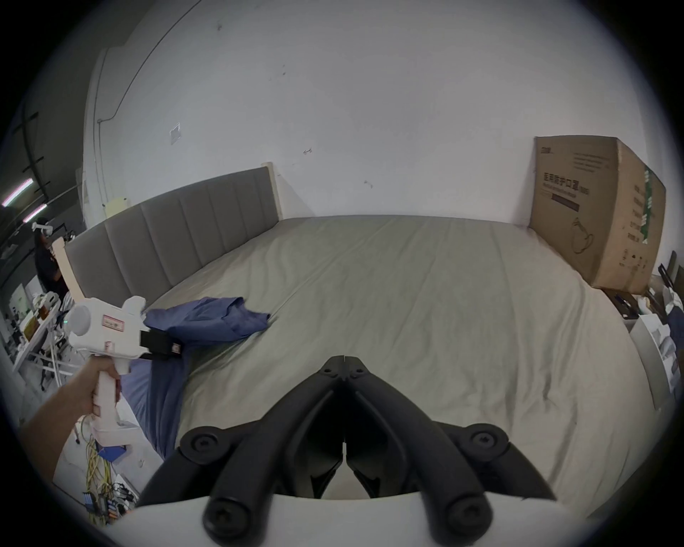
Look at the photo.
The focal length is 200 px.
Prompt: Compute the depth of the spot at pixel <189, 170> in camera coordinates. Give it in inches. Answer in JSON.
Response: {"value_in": 53.0}

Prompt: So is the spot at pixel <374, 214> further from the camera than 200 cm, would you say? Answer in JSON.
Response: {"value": false}

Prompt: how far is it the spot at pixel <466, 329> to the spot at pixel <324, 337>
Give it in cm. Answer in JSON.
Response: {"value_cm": 26.2}

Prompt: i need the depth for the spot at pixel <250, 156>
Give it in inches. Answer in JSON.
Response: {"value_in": 44.4}

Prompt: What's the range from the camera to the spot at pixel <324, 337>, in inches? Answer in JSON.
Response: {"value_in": 14.0}

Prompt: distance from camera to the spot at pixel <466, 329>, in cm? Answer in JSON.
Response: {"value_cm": 31.7}

